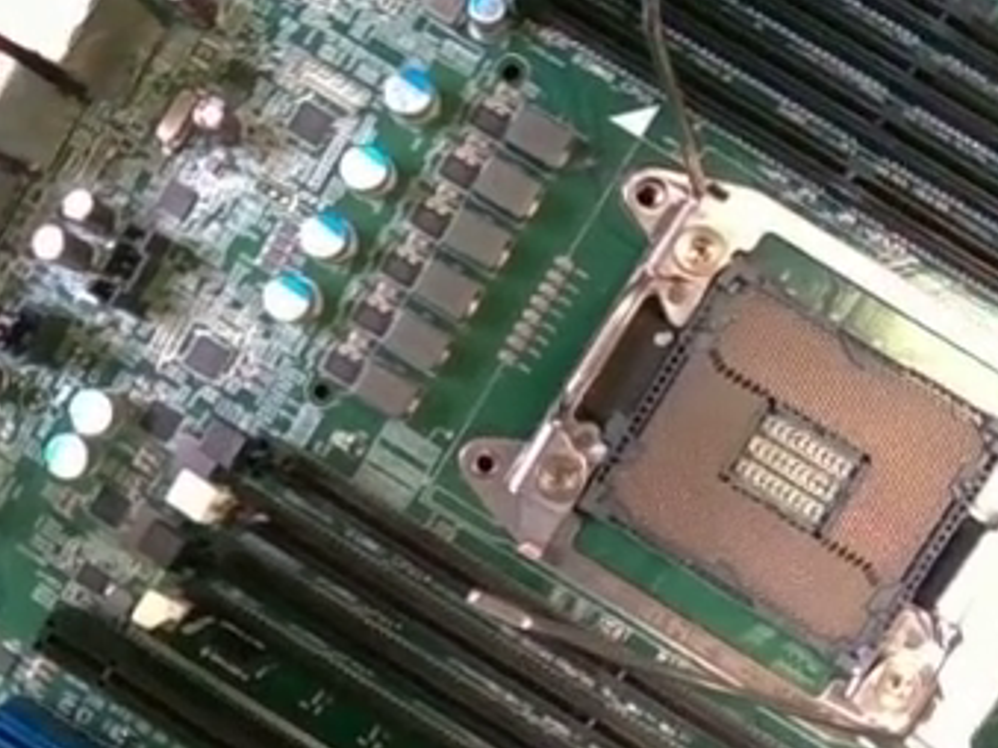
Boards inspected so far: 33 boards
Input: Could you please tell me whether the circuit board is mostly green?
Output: Yes, the circuit board is mostly green.
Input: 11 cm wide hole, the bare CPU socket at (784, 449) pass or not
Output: Yes.
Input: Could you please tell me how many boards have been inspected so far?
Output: So far, 33 boards have been inspected.
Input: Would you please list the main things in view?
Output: A motherboard, an empty CPU socket, long black slots, capacitors and grey square components.
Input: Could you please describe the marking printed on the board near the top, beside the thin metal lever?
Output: It is a solid white triangle.
